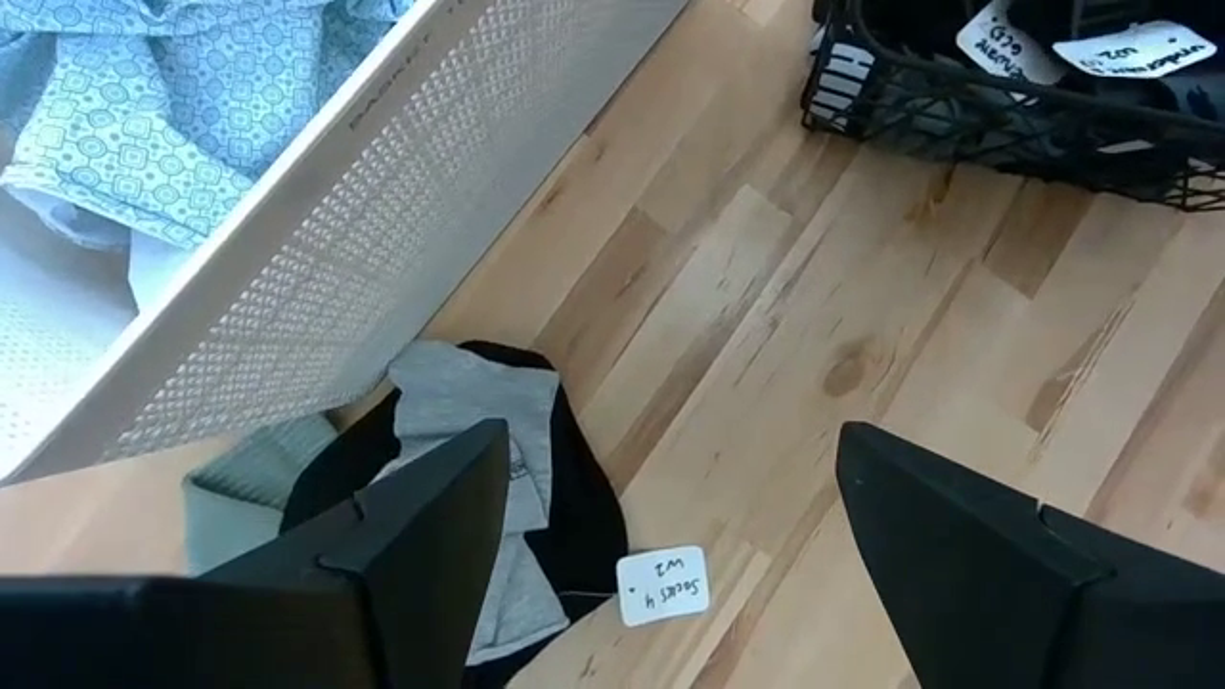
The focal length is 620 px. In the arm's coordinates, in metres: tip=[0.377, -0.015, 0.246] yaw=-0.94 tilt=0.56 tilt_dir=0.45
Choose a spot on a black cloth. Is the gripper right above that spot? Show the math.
Black cloth: pixel (580, 546)
Where the gripper would land: (589, 472)
Gap right in the image ≈ -0.005 m
Gap up in the image ≈ -0.037 m
Image right, in the arm's axes = (cos(yaw), sin(yaw)) = (cos(-0.94), sin(-0.94)) = (0.590, -0.808)
Image up, in the arm's axes = (-sin(yaw), cos(yaw)) = (0.808, 0.590)
Move = gap right × image right + gap up × image up = -0.005 × (0.590, -0.808) + (-0.037) × (0.808, 0.590) = (-0.033, -0.018) m
New position = tip + move = (0.377, -0.015) + (-0.033, -0.018) = (0.344, -0.033) m
Distance to move = √((-0.033)² + (-0.018)²) = 0.038 m
Lined up (within 0.02 m)? 0.038 ≥ 0.02, so no
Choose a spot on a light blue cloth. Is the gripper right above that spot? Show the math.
Light blue cloth: pixel (163, 92)
Where the gripper would land: (589, 472)
Gap right in the image ≈ -0.164 m
Gap up in the image ≈ 0.133 m
Image right, in the arm's axes = (cos(yaw), sin(yaw)) = (cos(-0.94), sin(-0.94)) = (0.590, -0.808)
Image up, in the arm's axes = (-sin(yaw), cos(yaw)) = (0.808, 0.590)
Move = gap right × image right + gap up × image up = -0.164 × (0.590, -0.808) + 0.133 × (0.808, 0.590) = (0.011, 0.211) m
New position = tip + move = (0.377, -0.015) + (0.011, 0.211) = (0.388, 0.196) m
Distance to move = √(0.011² + 0.211²) = 0.211 m
Lined up (within 0.02 m)? 0.211 ≥ 0.02, so no
